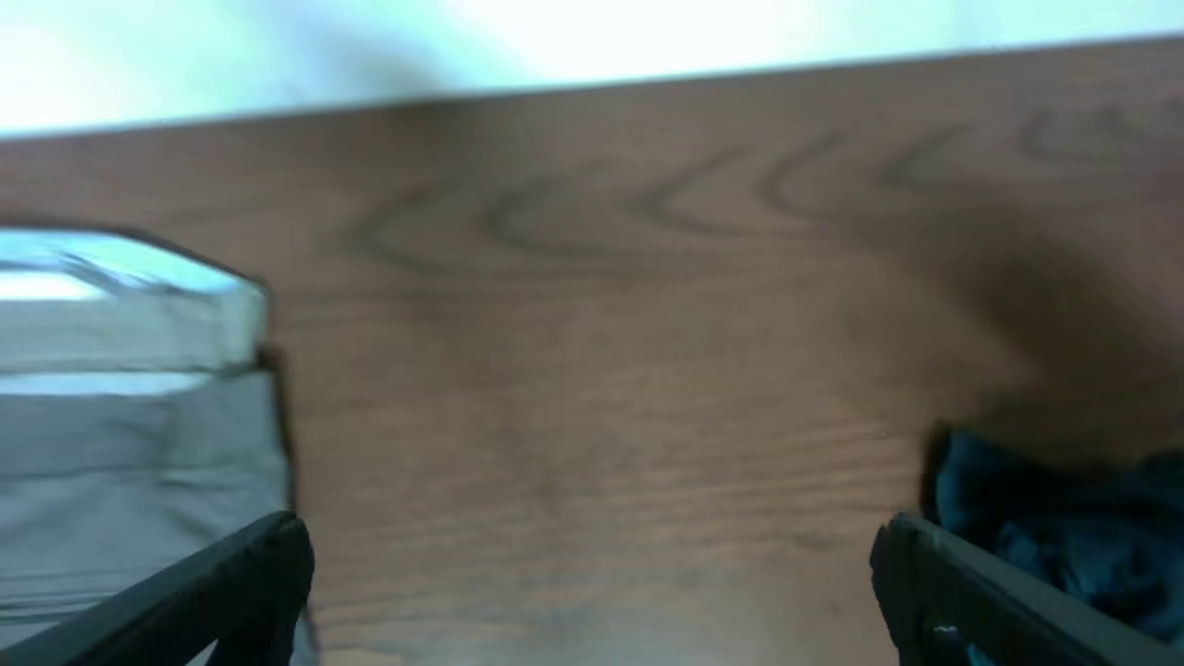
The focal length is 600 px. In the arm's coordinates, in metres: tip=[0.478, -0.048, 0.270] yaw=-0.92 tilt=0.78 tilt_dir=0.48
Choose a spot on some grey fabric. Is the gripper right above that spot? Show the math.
Grey fabric: pixel (137, 474)
Spot straight below the gripper: (519, 531)
Gap right in the picture ≈ -0.192 m
Gap up in the picture ≈ 0.025 m
Picture right, in the arm's axes = (cos(yaw), sin(yaw)) = (cos(-0.92), sin(-0.92)) = (0.606, -0.796)
Picture up, in the arm's axes = (-sin(yaw), cos(yaw)) = (0.796, 0.606)
Move = gap right * picture right + gap up * picture up = -0.192 * (0.606, -0.796) + 0.025 * (0.796, 0.606) = (-0.096, 0.168) m
Goal = tip + move = (0.478, -0.048) + (-0.096, 0.168) = (0.382, 0.120) m
Distance to move = sqrt((-0.096)^2 + 0.168^2) = 0.193 m
Lined up (within 0.02 m)? 0.193 >= 0.02, so no
